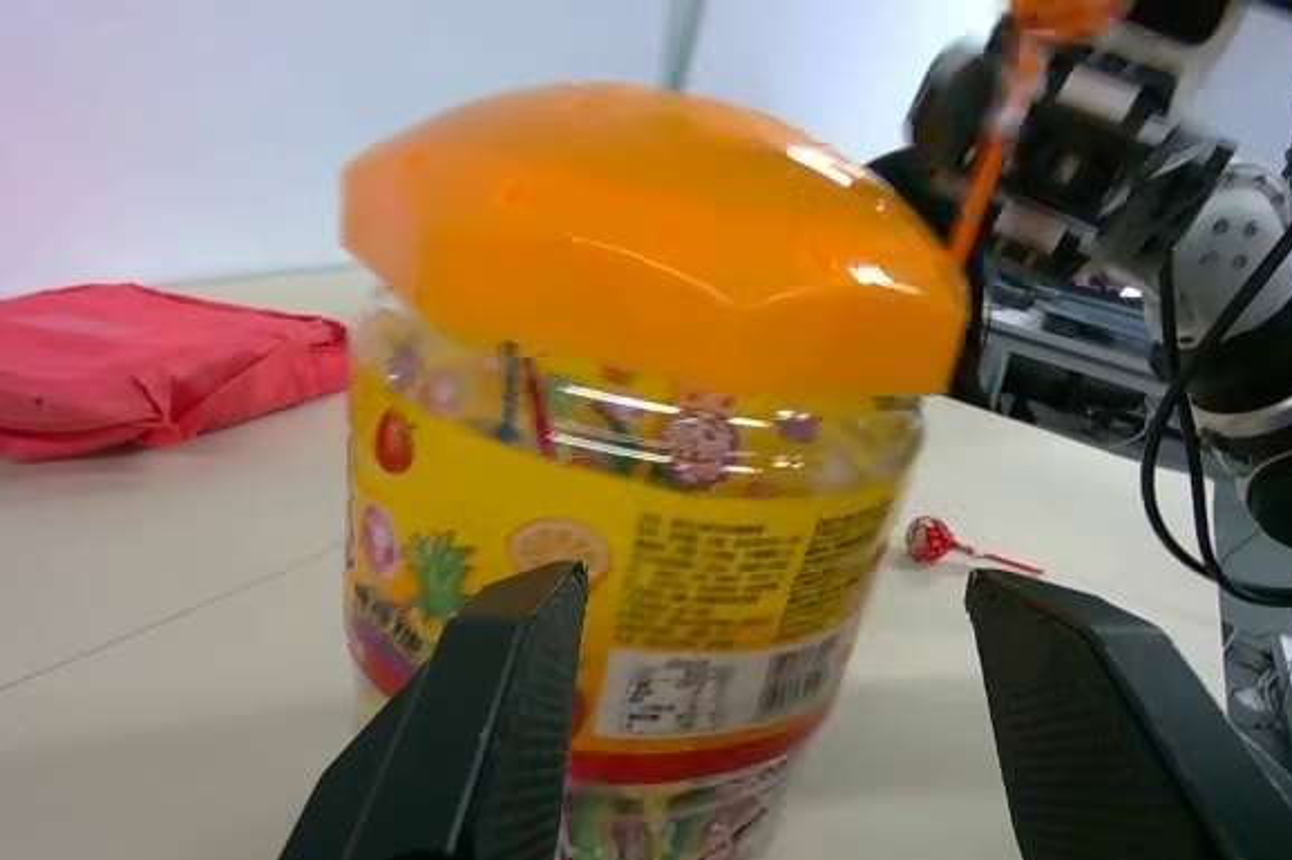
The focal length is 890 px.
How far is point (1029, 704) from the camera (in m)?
0.086
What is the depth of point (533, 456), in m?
0.153
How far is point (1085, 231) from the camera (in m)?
0.263
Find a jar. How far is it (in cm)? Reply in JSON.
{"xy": [649, 472], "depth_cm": 15.4}
